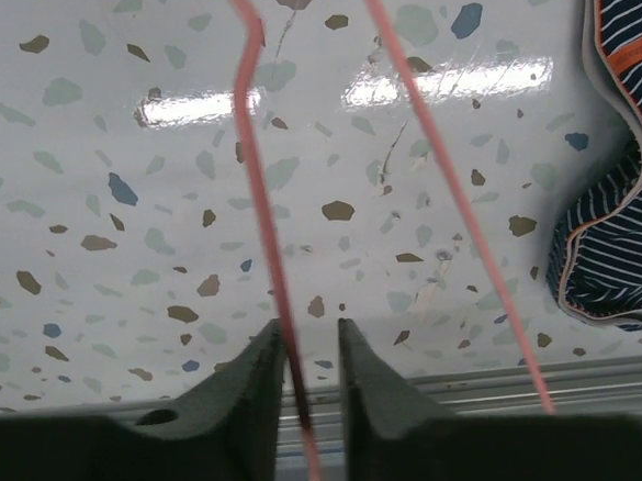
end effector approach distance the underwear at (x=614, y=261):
0.087m
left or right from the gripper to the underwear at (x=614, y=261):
right
